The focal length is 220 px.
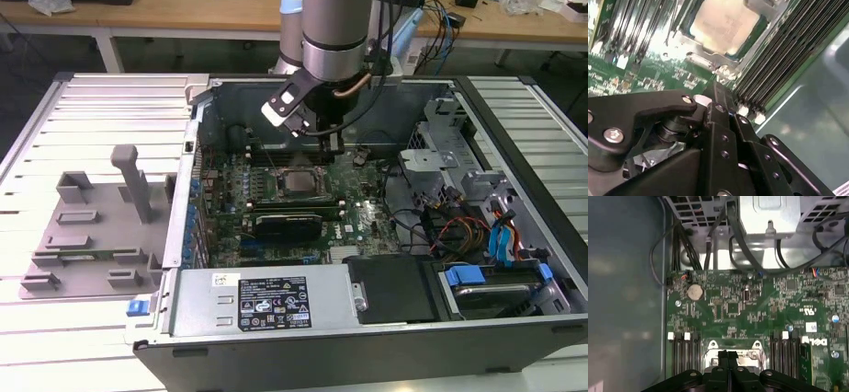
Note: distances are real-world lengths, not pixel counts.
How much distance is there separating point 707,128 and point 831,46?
15.2cm

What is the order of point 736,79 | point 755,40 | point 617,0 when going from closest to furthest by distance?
point 617,0
point 755,40
point 736,79

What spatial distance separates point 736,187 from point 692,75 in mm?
144

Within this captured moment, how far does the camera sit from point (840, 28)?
189 mm

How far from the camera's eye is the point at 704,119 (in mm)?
117

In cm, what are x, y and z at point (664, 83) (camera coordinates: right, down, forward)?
(-5.1, -1.3, 20.3)

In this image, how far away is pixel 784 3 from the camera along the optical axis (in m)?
0.17

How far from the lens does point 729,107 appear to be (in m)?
0.14

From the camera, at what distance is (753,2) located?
0.17 m

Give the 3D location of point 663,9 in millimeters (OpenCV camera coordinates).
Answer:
(-41, -67, 163)

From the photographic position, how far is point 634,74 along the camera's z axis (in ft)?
0.63

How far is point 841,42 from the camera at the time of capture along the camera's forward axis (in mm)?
191

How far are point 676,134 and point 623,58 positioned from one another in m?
0.09

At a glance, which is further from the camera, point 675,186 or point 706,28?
point 706,28

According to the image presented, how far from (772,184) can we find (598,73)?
0.579 ft

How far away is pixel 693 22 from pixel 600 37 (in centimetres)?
6.9

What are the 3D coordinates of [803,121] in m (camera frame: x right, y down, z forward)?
(0.072, 0.020, 0.189)

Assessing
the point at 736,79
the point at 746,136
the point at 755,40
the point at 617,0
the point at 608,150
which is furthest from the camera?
the point at 736,79

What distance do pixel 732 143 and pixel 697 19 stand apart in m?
0.11

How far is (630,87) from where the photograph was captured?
0.657 ft

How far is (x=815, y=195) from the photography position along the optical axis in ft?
0.31

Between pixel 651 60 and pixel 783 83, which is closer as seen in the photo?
pixel 651 60

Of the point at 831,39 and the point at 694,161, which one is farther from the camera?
the point at 831,39
